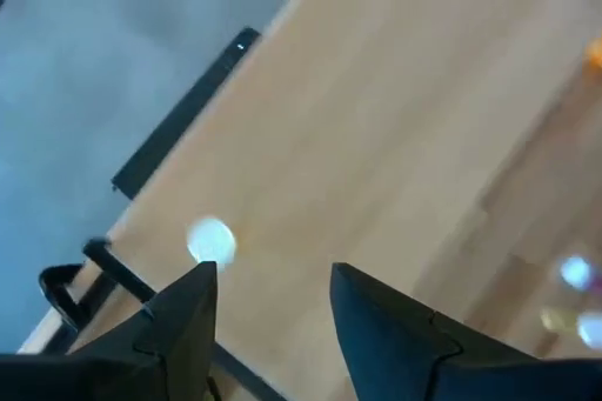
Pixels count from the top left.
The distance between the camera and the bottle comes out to 22.3 cm.
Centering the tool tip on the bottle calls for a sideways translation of 3.1 cm to the left.
